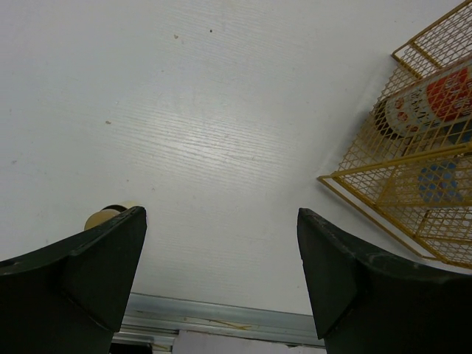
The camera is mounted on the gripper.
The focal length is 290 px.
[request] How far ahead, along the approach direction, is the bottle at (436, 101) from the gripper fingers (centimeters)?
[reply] About 18.4cm
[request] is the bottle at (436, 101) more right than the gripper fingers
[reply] Yes
